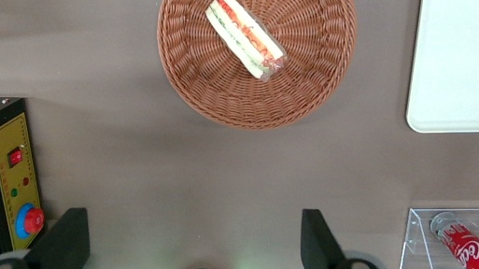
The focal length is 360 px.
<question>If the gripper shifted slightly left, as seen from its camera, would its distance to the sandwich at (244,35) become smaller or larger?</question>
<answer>larger</answer>
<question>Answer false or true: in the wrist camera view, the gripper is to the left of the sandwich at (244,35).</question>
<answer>true</answer>
